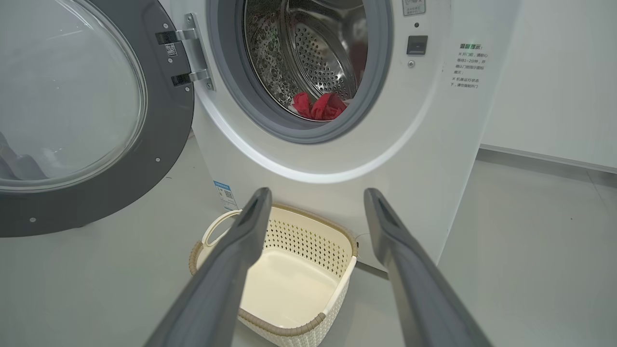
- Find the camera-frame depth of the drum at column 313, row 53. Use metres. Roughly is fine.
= 0.71
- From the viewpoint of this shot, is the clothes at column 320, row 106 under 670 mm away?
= yep
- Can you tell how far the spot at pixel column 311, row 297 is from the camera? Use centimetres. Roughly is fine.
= 51
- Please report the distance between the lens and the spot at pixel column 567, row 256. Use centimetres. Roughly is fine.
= 52
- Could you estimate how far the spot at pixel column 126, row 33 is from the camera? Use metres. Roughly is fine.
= 0.35
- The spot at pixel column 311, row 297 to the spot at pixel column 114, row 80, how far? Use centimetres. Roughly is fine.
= 53
